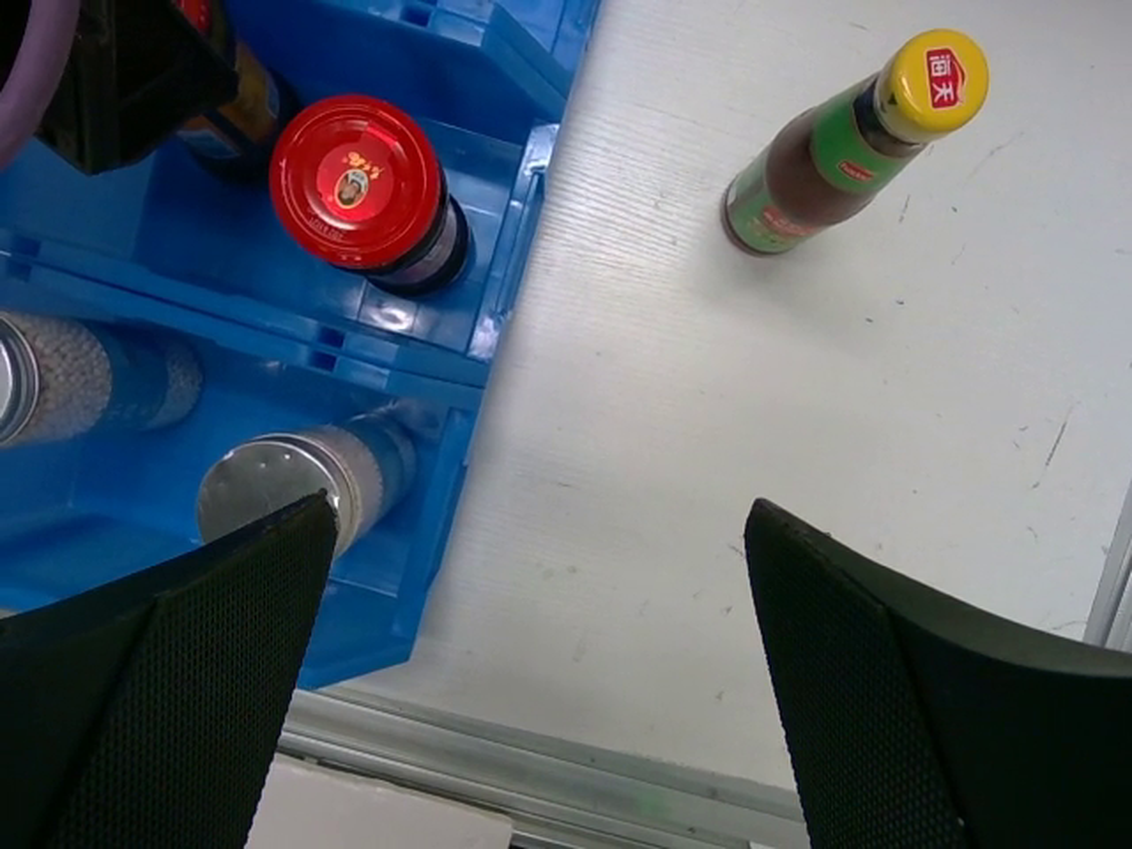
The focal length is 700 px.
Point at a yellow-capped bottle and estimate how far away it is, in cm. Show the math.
Pixel: (842, 149)
Edges: (823, 102), (887, 183)
Size in pixels = √((887 - 823)² + (183 - 102)²) = 103 px
Physical size ≈ 4.1 cm
Distance from the camera = focal length · physical size / size in pixels = 700 · 4.1 / 103 = 27.9 cm
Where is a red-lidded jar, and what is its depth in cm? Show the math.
Pixel: (359, 186)
Edges: (295, 238), (439, 166)
Size in pixels = √((439 - 295)² + (238 - 166)²) = 161 px
Physical size ≈ 6.3 cm
Distance from the camera = focal length · physical size / size in pixels = 700 · 6.3 / 161 = 27.4 cm
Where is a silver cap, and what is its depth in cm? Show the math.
Pixel: (269, 473)
Edges: (203, 483), (352, 499)
Size in pixels = √((352 - 203)² + (499 - 483)²) = 150 px
Physical size ≈ 5.6 cm
Distance from the camera = focal length · physical size / size in pixels = 700 · 5.6 / 150 = 26.1 cm
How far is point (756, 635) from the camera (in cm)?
42.9
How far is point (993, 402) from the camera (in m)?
0.422
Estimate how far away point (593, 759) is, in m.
0.434
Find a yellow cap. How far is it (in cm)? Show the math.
Pixel: (933, 87)
Edges: (899, 52), (968, 121)
Size in pixels = √((968 - 899)² + (121 - 52)²) = 98 px
Physical size ≈ 3.2 cm
Distance from the camera = focal length · physical size / size in pixels = 700 · 3.2 / 98 = 22.9 cm
